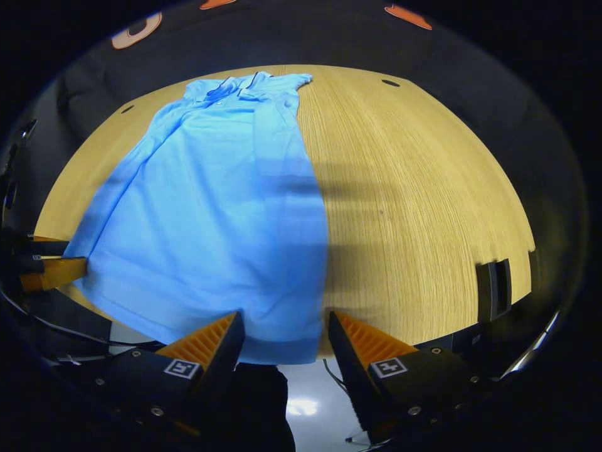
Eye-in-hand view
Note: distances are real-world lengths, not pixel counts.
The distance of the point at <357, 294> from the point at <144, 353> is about 14.2 centimetres.
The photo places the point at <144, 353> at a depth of 5.5 centimetres.
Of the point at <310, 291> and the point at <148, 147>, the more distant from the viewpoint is the point at <148, 147>.
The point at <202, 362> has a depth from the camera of 6.8 centimetres.
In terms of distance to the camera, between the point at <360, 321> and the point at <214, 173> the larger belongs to the point at <214, 173>.
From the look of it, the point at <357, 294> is 13.6 centimetres from the camera.
